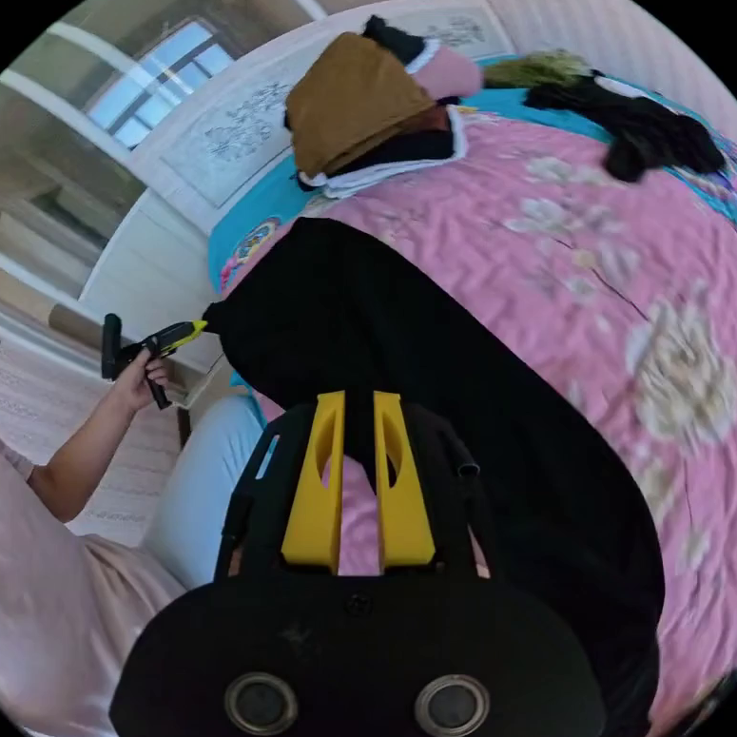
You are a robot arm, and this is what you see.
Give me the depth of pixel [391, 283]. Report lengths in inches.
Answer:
14.4 in
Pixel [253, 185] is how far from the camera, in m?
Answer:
0.883 m
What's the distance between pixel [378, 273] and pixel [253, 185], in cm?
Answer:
91.2 cm
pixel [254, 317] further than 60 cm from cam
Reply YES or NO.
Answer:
NO
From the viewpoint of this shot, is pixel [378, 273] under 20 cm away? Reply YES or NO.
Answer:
NO
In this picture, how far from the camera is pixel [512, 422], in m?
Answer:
0.238 m
